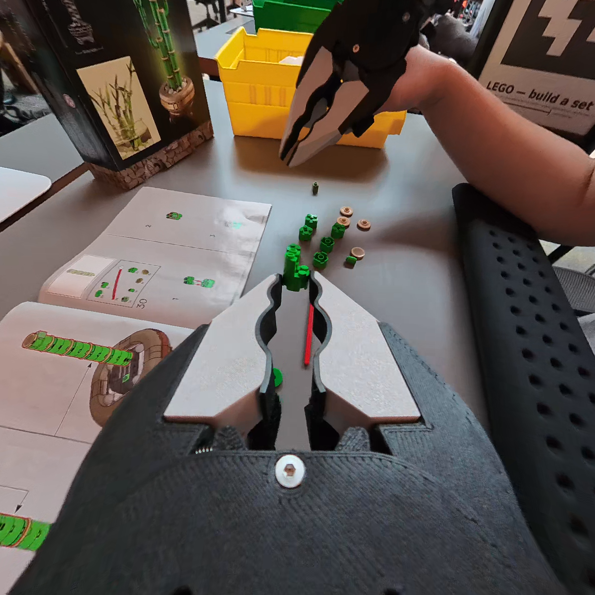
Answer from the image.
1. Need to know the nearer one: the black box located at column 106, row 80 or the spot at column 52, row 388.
spot at column 52, row 388
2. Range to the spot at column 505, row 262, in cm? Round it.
26
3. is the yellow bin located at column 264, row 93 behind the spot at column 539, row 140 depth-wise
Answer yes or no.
yes
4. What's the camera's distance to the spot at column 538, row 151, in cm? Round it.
28
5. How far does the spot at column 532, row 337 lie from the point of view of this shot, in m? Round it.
0.21
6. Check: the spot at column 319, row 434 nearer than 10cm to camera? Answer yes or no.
no
